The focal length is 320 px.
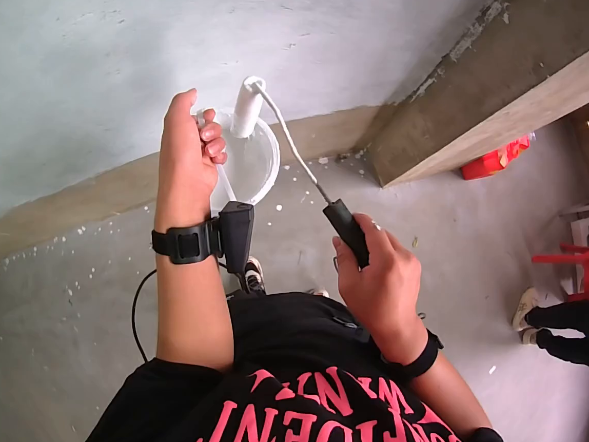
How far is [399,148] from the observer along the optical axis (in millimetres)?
1188

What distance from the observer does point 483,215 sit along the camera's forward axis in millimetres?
1564

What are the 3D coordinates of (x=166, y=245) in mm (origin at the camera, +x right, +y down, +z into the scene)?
(-122, 22, 282)

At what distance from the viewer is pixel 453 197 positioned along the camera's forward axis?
60.39 inches

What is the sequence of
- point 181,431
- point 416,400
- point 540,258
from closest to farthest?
1. point 181,431
2. point 416,400
3. point 540,258

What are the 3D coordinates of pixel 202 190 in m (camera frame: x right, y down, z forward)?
(-0.091, -0.031, 0.306)

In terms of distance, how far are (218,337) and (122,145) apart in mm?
678

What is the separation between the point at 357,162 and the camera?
151.5cm

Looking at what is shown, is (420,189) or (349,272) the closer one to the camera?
(349,272)

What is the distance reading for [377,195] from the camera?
1.480 metres

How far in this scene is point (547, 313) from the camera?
1369mm

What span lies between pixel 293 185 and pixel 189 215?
1214 millimetres

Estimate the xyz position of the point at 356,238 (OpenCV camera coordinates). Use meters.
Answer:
(0.067, 0.018, 0.336)

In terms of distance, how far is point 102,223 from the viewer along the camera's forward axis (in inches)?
54.19

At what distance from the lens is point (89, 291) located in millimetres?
1350

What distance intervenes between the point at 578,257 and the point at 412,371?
1.811 m

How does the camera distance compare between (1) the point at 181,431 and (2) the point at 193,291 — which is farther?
(2) the point at 193,291

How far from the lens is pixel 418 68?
0.812m

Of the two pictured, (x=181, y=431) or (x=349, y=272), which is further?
(x=349, y=272)

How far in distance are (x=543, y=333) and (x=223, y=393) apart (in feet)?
6.390

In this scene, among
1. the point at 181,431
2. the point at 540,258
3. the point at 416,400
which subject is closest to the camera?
the point at 181,431

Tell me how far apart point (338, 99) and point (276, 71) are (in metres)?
0.290

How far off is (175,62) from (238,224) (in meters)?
0.430
